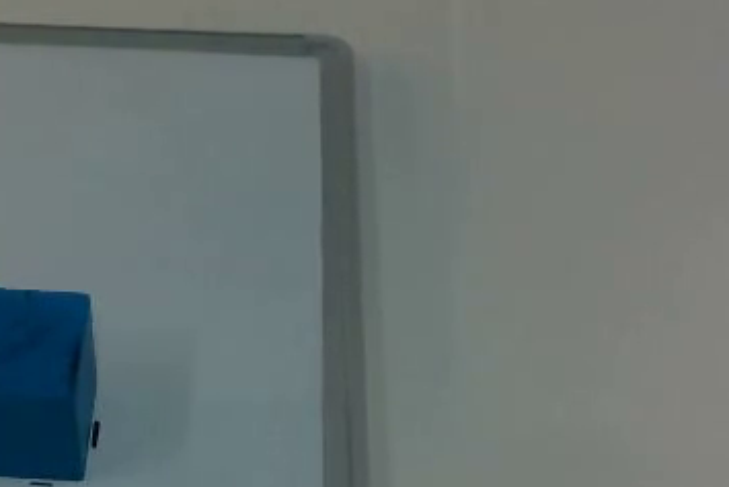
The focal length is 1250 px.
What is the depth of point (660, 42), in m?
0.65
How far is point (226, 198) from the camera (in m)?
0.56
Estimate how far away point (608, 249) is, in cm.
54.7
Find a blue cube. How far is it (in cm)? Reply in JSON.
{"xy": [21, 383], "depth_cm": 42.6}
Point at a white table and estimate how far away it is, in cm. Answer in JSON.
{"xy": [615, 379], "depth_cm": 50.0}
